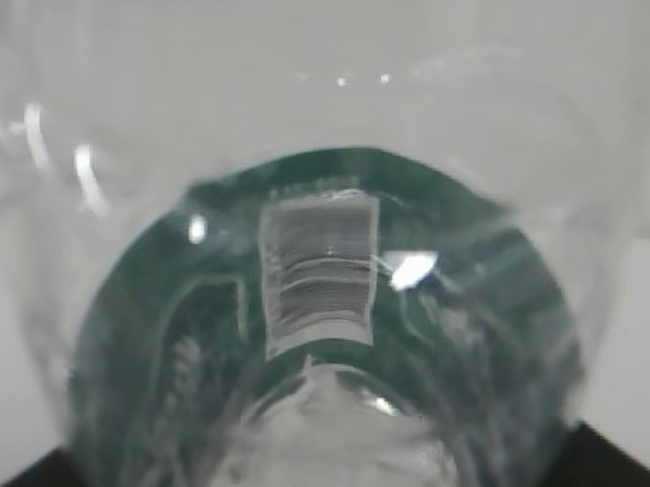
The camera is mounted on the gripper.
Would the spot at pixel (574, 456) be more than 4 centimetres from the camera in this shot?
yes
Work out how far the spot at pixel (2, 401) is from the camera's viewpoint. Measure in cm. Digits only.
32.1
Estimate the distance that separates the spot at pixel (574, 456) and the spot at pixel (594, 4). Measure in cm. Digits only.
31.3
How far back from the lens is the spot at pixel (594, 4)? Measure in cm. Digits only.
33.9
